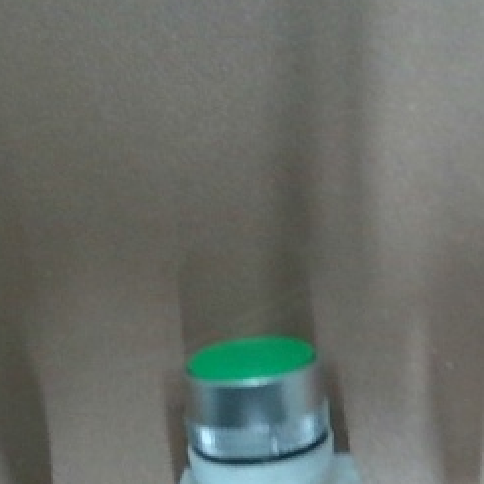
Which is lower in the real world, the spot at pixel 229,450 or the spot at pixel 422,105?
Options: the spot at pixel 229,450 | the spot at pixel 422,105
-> the spot at pixel 422,105
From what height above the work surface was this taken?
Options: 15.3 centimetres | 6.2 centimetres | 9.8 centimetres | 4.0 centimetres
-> 15.3 centimetres
